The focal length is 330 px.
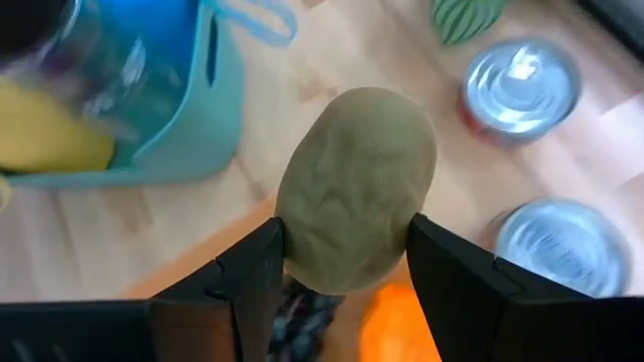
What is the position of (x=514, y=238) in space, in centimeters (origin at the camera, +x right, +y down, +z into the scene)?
(13.8, 4.3, 23.2)

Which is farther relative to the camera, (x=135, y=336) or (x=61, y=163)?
(x=61, y=163)

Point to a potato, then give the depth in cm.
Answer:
[355,189], 10.4 cm

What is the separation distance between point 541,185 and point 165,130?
290 mm

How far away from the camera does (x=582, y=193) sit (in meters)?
0.26

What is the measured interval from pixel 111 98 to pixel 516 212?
0.912 feet

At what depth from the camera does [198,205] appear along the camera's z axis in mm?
315

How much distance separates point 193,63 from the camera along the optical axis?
21.0cm

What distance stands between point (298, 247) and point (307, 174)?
24mm

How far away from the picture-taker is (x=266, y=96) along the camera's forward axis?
33.3 centimetres

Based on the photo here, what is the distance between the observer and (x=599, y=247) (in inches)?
8.76

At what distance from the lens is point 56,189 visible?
0.35 meters

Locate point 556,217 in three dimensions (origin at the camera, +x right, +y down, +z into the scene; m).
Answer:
(0.169, 0.028, 0.232)

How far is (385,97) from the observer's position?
111 mm

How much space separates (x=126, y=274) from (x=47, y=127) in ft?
0.48

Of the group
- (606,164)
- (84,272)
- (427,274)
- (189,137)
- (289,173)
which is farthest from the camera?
(84,272)

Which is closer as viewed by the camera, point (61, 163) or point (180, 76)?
point (180, 76)

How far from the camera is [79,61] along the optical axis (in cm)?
16.4
